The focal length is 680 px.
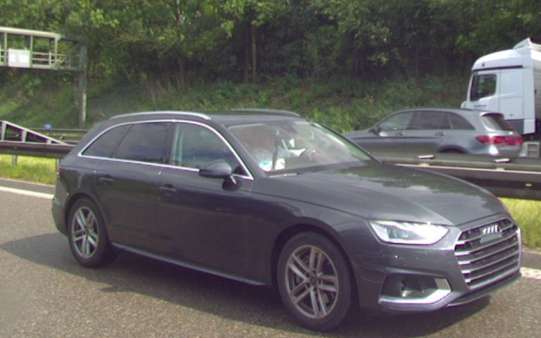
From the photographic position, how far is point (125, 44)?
5957cm

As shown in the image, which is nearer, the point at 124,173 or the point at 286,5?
the point at 124,173

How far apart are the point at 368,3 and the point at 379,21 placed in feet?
4.91

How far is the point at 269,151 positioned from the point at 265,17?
1863 inches

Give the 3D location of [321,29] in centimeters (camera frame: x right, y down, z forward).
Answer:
(370, -971, 4797)

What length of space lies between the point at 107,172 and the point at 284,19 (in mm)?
44188

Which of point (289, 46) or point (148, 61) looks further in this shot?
point (148, 61)

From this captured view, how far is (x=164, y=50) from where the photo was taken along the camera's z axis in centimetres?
6079

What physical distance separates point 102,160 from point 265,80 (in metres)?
44.8

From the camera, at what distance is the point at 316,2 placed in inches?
1795

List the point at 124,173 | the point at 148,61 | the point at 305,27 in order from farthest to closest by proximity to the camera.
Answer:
the point at 148,61 → the point at 305,27 → the point at 124,173

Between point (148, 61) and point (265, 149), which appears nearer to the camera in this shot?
point (265, 149)

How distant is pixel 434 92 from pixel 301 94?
36.8ft

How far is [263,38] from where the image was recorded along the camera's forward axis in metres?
57.1

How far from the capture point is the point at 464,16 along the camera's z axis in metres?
39.1

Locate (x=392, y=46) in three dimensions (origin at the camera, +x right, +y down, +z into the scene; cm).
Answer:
(770, -746, 4210)

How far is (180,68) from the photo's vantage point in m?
56.6

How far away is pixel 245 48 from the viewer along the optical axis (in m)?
54.3

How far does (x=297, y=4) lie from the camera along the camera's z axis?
1928 inches

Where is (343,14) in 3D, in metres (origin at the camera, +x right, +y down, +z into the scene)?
(4.83, -9.89, 43.97)

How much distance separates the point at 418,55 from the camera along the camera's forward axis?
144 feet

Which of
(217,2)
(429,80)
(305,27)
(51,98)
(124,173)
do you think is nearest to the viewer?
(124,173)

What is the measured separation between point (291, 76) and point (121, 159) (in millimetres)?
49920
